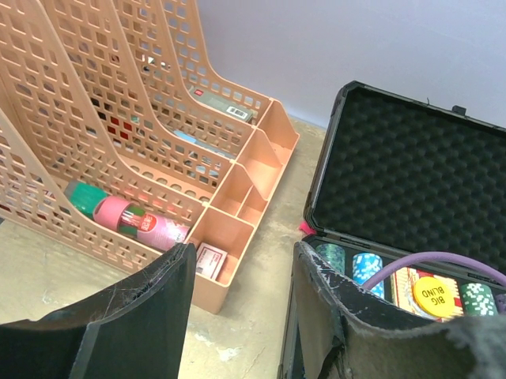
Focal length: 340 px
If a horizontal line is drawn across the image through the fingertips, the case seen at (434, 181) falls above it.
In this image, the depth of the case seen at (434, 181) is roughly 482 millimeters.
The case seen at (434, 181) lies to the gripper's right.
